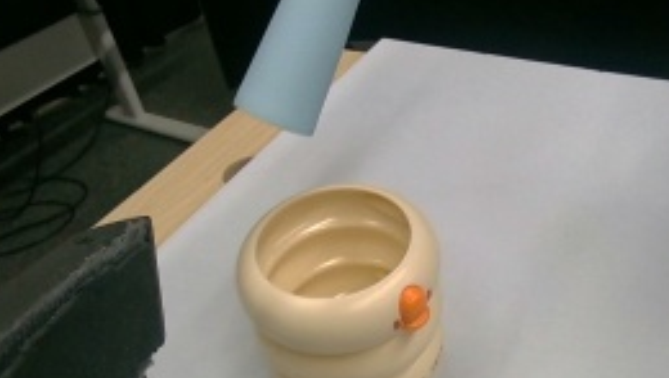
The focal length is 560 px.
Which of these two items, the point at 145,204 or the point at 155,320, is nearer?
the point at 155,320

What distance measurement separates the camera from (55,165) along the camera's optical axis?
1840 mm

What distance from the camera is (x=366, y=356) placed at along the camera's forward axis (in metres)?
0.26

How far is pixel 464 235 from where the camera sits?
0.41m

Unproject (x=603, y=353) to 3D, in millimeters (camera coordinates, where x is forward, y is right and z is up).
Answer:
(314, 158, -97)

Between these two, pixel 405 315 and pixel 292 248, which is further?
pixel 292 248

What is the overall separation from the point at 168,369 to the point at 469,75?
1.331 ft

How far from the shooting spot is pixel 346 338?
252mm

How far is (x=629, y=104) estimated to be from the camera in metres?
0.50

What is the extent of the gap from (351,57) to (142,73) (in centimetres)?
183.2

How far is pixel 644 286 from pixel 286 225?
0.766 feet

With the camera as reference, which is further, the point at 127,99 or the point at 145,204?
the point at 127,99

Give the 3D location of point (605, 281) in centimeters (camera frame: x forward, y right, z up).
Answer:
(35.3, 17.9, -6.1)

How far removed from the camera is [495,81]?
1.851ft

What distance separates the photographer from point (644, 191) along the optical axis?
411mm

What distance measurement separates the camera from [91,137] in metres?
1.95

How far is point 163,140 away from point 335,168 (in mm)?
1499
